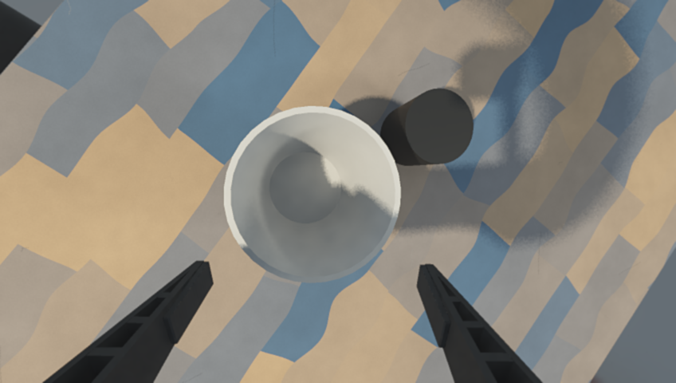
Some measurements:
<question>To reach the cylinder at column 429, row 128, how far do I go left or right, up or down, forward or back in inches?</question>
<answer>right 2.8, up 2.0, forward 3.3</answer>
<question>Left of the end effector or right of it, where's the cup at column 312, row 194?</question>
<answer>left</answer>
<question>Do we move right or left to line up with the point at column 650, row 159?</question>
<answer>right</answer>
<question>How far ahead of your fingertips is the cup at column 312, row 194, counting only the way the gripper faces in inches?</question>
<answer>3.8</answer>
